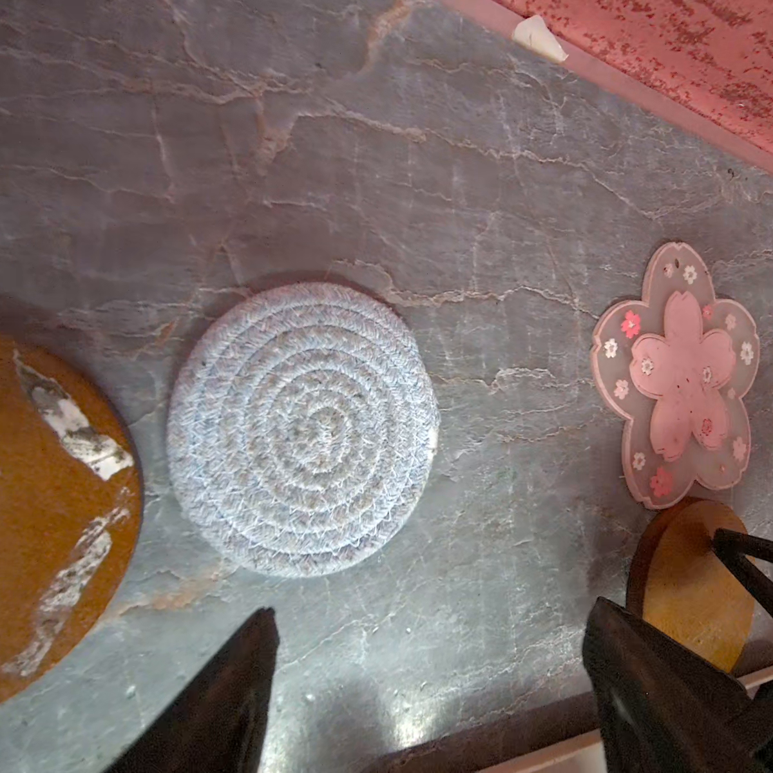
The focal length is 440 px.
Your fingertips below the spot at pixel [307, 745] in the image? No.
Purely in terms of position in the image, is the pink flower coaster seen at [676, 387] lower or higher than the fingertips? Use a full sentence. In the image, the pink flower coaster seen at [676, 387] appears higher than the fingertips.
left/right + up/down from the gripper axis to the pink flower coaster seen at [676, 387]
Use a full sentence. To center the pink flower coaster seen at [676, 387] on the tool axis, the gripper moves 0.154 metres to the right and 0.037 metres down.
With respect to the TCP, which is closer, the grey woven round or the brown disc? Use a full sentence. The hand is nearer to either the grey woven round or the brown disc, and that one is the grey woven round.
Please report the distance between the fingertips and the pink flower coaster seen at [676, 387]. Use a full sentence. The distance separating the pink flower coaster from the fingertips is 0.240 metres.
